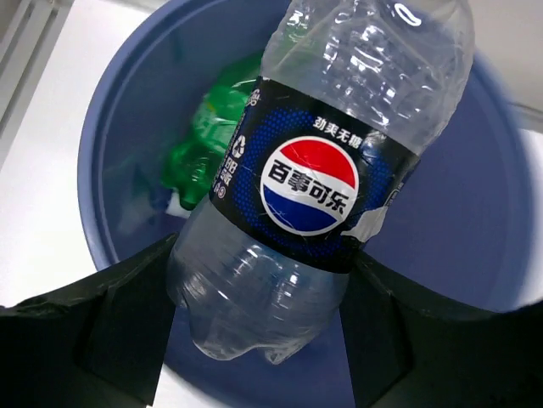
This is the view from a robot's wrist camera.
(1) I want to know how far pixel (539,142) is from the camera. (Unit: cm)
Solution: 55.1
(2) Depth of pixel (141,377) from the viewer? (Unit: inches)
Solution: 4.0
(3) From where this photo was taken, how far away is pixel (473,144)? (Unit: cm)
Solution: 22.4
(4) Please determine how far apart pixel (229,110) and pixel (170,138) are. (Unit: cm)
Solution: 4.5
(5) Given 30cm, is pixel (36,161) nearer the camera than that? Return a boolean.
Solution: False
